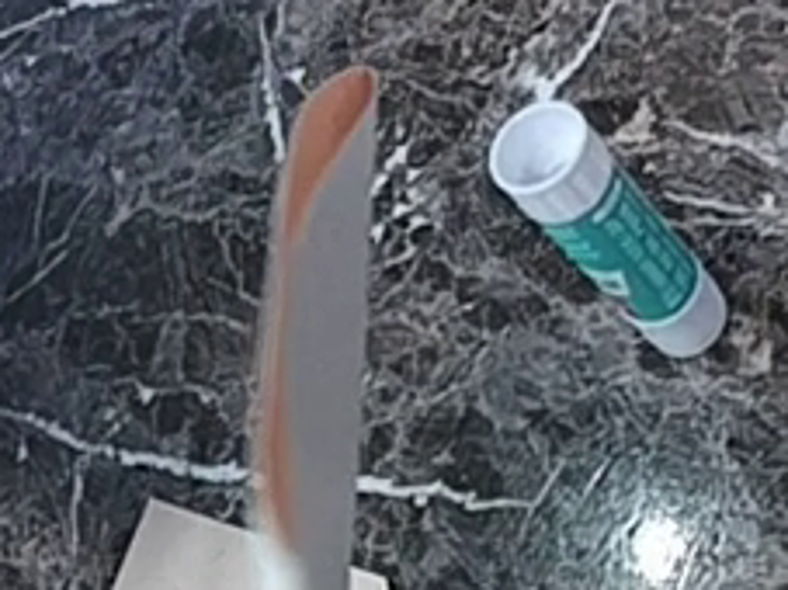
Question: how wide the green-and-white glue stick is, in cm? Number only.
Answer: 2

